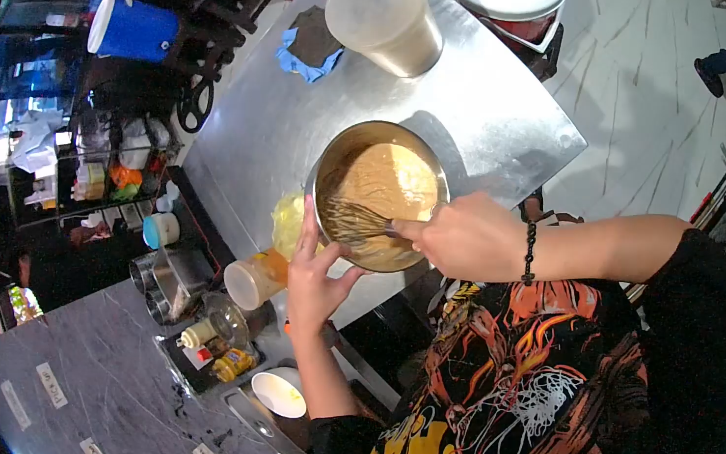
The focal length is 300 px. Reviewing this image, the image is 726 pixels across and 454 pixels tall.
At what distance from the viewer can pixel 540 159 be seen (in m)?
0.43

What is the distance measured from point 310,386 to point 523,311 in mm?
291

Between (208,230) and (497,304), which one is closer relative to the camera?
(497,304)

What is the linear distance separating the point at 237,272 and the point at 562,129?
26.08 inches

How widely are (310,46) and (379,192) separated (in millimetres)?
338

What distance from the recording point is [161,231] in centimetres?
77.0

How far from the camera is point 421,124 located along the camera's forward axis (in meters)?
0.50

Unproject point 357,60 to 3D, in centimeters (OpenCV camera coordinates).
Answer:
(-1.7, -30.6, 50.0)

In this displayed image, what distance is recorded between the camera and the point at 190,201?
2.568 feet

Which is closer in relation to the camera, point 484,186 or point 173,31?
point 484,186

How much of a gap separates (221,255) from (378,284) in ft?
1.60

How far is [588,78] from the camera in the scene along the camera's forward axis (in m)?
0.88

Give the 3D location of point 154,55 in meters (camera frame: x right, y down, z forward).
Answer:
(-1.524, -1.126, 1.477)

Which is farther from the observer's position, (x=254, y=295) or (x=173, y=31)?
(x=173, y=31)

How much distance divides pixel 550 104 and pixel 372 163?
319mm

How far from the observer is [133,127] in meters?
1.57

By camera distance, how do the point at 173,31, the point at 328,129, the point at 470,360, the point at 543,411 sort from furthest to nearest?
the point at 173,31 > the point at 328,129 > the point at 470,360 > the point at 543,411

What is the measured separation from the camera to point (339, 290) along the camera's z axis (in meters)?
0.35

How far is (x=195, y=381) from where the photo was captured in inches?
29.15

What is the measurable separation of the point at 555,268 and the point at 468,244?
3.19 inches

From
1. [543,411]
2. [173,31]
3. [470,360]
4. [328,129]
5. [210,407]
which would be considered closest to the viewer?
[543,411]

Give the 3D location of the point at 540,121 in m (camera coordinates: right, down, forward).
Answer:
(0.292, -0.171, 0.412)

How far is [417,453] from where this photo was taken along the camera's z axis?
20.9 centimetres
